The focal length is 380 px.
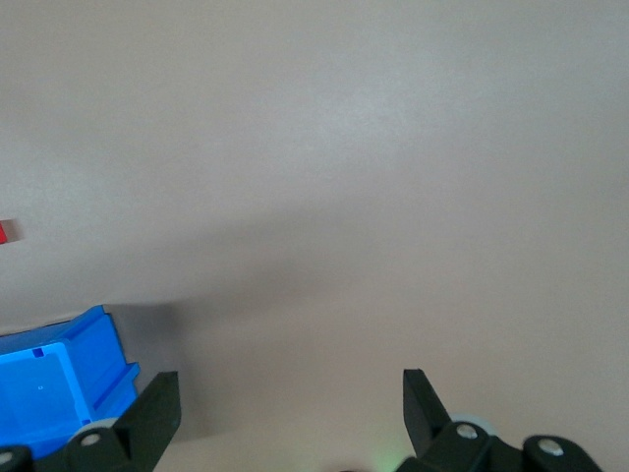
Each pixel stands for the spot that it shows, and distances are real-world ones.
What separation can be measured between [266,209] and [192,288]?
18.6cm

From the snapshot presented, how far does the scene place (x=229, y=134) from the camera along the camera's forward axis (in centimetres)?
59.8

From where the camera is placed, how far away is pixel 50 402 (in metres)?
0.662

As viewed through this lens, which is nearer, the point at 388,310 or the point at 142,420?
the point at 142,420

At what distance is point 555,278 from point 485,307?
13.1 centimetres

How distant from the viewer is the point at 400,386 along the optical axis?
2.256 feet

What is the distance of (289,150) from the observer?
1.985ft

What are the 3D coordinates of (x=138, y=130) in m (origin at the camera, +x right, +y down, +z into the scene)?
(-0.280, -0.168, 0.592)

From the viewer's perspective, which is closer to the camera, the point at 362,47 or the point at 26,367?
the point at 362,47

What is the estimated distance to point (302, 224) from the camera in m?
0.627

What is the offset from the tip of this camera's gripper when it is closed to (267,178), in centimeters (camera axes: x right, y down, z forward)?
(-6.8, -15.5, 44.8)

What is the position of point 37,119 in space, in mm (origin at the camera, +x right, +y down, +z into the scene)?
(-433, -184, 585)

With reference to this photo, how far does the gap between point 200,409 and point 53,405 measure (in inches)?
9.96

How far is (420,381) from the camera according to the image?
134 mm

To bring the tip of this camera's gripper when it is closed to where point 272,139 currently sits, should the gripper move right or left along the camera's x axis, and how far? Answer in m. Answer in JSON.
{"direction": "left", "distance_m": 0.059}

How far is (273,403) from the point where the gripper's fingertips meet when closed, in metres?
0.581

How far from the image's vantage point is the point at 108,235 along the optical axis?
2.042 ft

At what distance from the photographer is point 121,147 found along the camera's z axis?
1.957 feet

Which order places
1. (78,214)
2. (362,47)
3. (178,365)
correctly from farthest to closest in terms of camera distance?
(178,365), (78,214), (362,47)

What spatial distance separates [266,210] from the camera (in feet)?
2.040

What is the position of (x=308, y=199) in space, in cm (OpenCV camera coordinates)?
(-1.4, -6.3, 62.0)

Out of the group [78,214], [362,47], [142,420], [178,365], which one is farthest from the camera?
[178,365]

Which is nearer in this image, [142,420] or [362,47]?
[142,420]

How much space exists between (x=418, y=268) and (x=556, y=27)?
0.429 meters

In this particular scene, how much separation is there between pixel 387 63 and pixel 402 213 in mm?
236

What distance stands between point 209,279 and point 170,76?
32.7cm

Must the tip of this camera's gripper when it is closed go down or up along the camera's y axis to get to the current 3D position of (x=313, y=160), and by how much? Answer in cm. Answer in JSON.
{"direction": "up", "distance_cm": 18.2}
